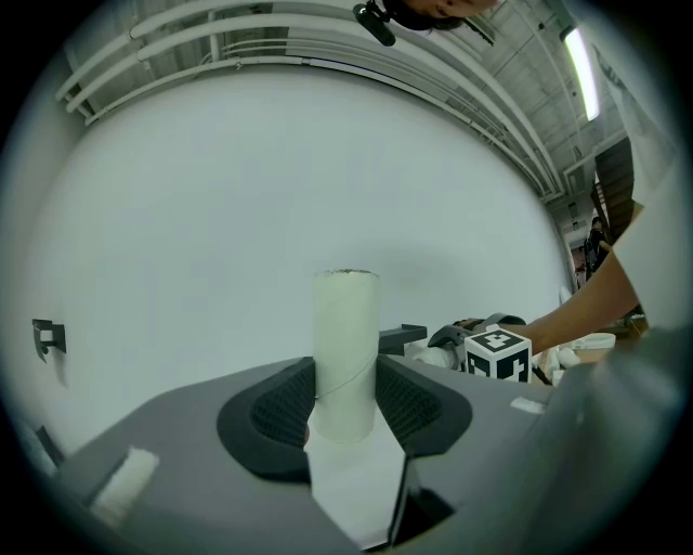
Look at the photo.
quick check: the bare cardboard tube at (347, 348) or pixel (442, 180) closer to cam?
bare cardboard tube at (347, 348)
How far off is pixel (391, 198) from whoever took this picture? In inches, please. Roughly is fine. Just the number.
17
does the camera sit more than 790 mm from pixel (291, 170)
No.
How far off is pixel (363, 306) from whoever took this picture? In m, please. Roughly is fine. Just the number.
0.11
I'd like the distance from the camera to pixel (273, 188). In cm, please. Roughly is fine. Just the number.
34
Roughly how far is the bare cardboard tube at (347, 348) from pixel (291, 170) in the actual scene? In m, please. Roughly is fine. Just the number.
0.43
